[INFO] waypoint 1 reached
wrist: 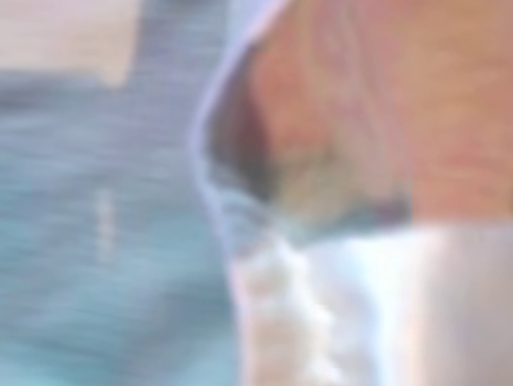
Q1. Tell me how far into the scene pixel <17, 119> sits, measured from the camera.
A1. 26.0 cm from the camera.

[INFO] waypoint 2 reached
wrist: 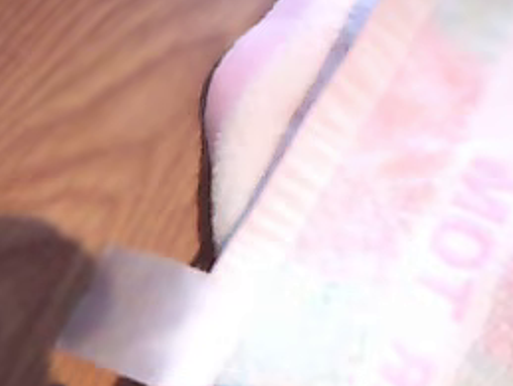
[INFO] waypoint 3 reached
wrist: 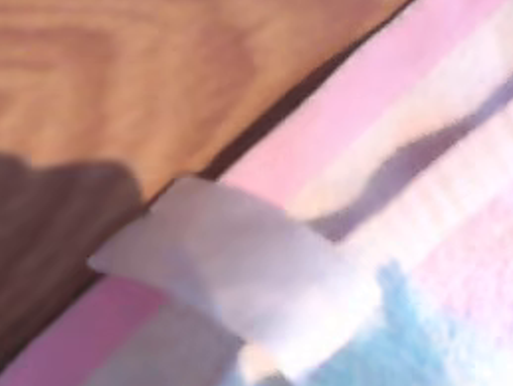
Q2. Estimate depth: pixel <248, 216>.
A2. 15.8 cm or so.

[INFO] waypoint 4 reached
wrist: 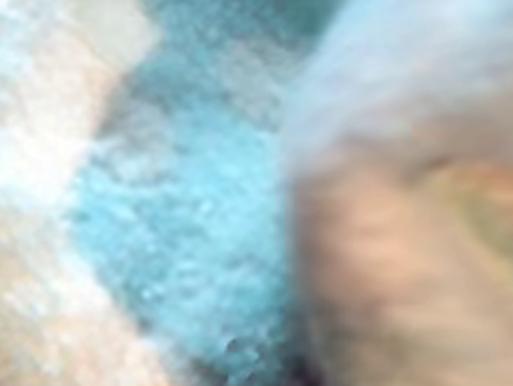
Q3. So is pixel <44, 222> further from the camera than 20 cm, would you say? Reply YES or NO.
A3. NO.

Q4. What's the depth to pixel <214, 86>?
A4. Roughly 15.0 cm.

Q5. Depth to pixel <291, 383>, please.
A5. It's roughly 13.1 cm from the lens.

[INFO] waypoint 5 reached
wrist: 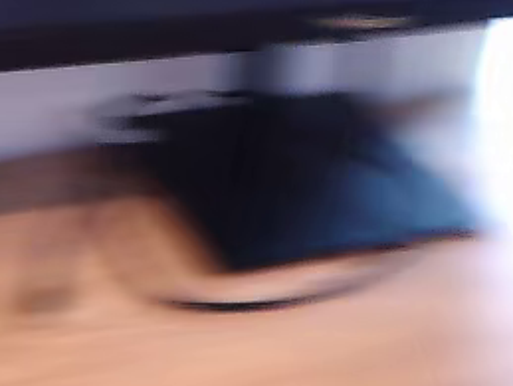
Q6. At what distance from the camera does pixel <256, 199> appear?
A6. Maybe 52.7 cm.

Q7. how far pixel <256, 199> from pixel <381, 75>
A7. Best guess: 18.1 cm.

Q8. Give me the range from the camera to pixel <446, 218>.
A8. Roughly 52.9 cm from the viewpoint.

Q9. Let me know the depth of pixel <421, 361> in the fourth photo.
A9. 9.9 cm from the camera.

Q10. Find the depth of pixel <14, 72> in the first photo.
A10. Pixel <14, 72> in the first photo sits about 26.2 cm away.

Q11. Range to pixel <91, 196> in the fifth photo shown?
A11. Somewhere near 52.4 cm.

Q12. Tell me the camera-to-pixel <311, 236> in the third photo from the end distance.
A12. Estimated at 15.3 cm.

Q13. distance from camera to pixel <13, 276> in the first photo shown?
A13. It's roughly 25.0 cm from the lens.

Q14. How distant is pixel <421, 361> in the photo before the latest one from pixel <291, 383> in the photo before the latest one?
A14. Estimated: 3.5 cm.

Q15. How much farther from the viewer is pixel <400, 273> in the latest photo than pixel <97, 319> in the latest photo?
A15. About 6.3 cm.

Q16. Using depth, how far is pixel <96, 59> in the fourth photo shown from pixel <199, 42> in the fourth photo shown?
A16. I'd say 1.9 cm.

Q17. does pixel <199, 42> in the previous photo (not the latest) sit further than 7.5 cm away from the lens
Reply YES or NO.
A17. YES.

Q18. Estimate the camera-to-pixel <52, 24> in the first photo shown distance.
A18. It's 26.7 cm away.

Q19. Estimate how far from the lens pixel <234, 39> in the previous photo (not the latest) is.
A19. Estimated at 15.4 cm.

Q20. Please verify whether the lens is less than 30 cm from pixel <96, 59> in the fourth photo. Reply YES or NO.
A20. YES.

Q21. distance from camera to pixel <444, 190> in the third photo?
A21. I'd estimate 18.0 cm.

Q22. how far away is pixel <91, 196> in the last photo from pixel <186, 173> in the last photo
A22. My estimate is 6.1 cm.

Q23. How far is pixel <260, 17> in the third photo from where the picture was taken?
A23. Maybe 19.0 cm.

